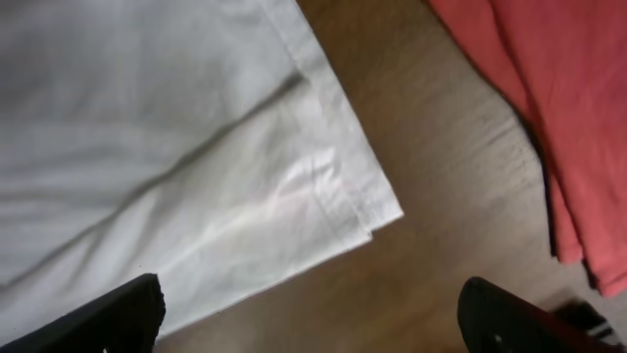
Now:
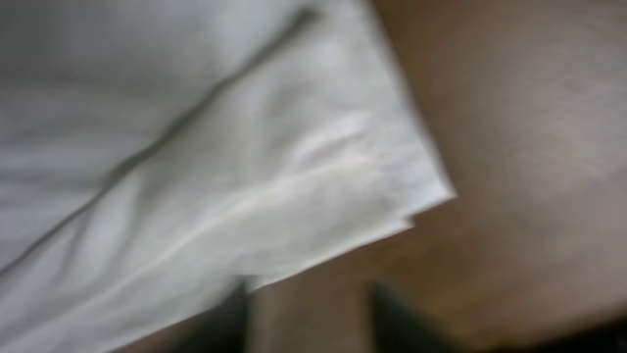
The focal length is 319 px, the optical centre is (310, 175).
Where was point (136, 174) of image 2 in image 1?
[151, 194]
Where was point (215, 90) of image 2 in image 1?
[222, 129]
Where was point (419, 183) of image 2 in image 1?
[379, 204]
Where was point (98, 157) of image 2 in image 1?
[122, 179]
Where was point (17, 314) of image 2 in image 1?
[23, 322]
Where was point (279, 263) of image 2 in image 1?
[267, 271]
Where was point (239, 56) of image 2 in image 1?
[243, 105]
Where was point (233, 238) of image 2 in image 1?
[229, 249]
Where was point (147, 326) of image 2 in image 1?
hidden
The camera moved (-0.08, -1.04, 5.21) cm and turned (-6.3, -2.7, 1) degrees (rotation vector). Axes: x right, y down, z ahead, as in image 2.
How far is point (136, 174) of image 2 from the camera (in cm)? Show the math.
In image 1: (151, 194)
Lens distortion: small
With the camera's turn undone = (151, 194) rotated by (6.3, 2.7, -1) degrees = (170, 161)
Parallax in x = 170 - 136 = 34 px
Pixels from centre = 170 - 310 = -140 px
Depth = (focal length * move right - pixels from centre * move ahead) / parallax = (319 * (-0.08) - (-140) * 5.21) / 34 = (-25.52 - (-729.4)) / 34 = 703.88 / 34 = 20.7 cm
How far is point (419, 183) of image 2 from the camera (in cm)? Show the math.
In image 1: (379, 204)
Lens distortion: small
With the camera's turn undone = (379, 204) rotated by (6.3, 2.7, -1) degrees = (395, 168)
Parallax in x = 395 - 419 = -24 px
Pixels from centre = 395 - 310 = 85 px
Depth = (focal length * move right - pixels from centre * move ahead) / parallax = (319 * (-0.08) - 85 * 5.21) / (-24) = (-25.52 - 442.85) / (-24) = -468.37 / (-24) = 19.5 cm
